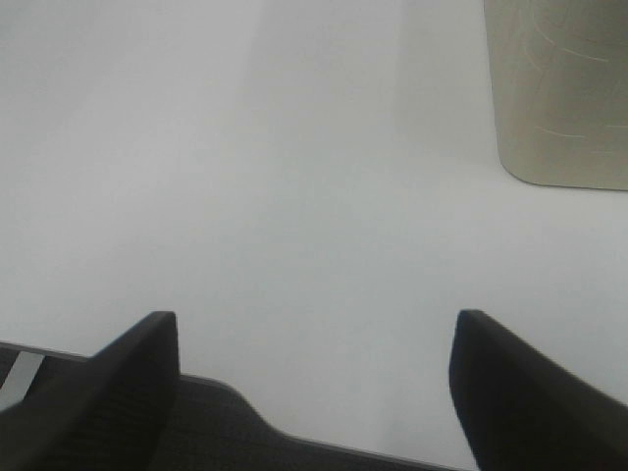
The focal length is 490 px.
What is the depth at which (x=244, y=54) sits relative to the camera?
52.9 cm

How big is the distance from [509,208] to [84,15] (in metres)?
0.517

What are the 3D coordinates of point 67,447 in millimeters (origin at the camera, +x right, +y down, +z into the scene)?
(-34, 31, 68)

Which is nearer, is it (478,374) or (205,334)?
(478,374)

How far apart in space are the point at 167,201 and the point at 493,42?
333mm

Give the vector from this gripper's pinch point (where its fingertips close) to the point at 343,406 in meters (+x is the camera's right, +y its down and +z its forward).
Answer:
(0.019, 0.092, 0.202)

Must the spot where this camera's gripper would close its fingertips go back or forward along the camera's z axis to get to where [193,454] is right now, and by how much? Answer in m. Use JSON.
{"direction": "forward", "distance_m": 0.188}

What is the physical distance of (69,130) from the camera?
47.3 cm

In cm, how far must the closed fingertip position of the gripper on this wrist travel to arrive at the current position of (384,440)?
22.2

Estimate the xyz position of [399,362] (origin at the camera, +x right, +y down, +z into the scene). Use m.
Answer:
(0.059, 0.098, 0.337)

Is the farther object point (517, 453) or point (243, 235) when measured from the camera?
point (243, 235)

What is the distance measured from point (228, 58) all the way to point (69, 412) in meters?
0.497

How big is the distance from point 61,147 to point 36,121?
50 mm

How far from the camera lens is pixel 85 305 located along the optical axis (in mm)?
368

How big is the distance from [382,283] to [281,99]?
221 mm

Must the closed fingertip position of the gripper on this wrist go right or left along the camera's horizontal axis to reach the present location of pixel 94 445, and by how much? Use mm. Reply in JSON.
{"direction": "left", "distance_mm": 34}

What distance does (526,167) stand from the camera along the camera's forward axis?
0.400 metres

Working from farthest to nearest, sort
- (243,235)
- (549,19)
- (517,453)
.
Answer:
(243,235), (549,19), (517,453)

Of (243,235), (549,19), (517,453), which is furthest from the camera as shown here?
(243,235)

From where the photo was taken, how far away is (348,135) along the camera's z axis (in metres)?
0.456

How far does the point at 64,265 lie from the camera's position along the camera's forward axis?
38.8cm

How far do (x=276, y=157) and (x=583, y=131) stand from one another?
0.798 ft

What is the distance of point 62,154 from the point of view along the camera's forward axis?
455 mm

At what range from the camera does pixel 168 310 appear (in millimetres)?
363

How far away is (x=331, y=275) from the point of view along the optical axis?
1.230 feet

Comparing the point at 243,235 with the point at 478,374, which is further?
the point at 243,235

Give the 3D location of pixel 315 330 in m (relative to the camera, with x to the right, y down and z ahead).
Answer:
(0.001, 0.080, 0.351)
